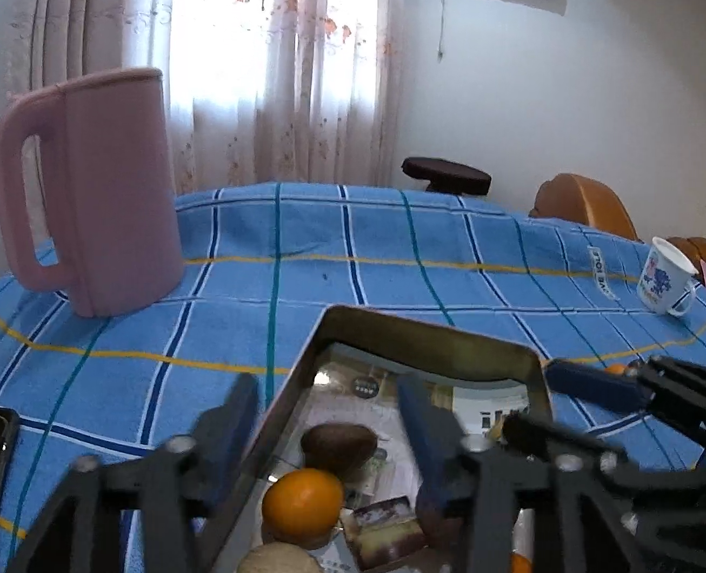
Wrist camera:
The direct distance between the orange at <302, 501> and the brown fruit at <339, 447> works out to 3.1 cm.
From the lens, the point at <604, 299> is about 36.3 cm away.
From the camera's viewpoint, the farther of the metal tin at <423, 341> and the brown fruit at <339, 447> is the metal tin.
For the orange at <302, 501> versus the point at <272, 469>, the deeper object is the point at <272, 469>.
The distance from the camera to the point at <345, 102> is 169.1 cm.
The range from the camera to the point at <173, 113> is 78.7 cm.
The actual distance between the point at <173, 113> and the metal tin at <423, 341> is close to 98.8 cm.
From the camera, the point at <302, 24> is more distant than the point at <102, 250> by 83.3 cm.
